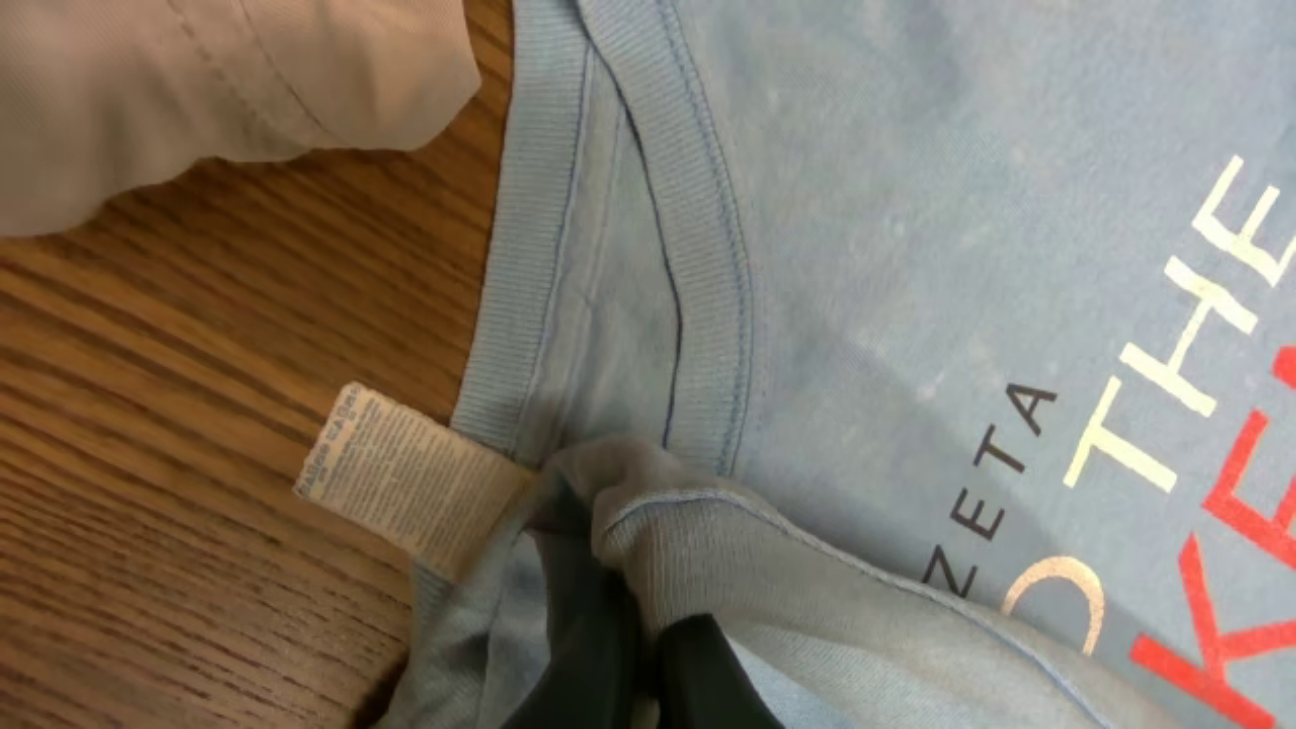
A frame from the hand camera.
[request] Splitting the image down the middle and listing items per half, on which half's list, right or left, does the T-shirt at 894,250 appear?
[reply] right
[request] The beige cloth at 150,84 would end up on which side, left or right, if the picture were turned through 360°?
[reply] left
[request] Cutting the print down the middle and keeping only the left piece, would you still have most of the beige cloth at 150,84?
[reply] yes
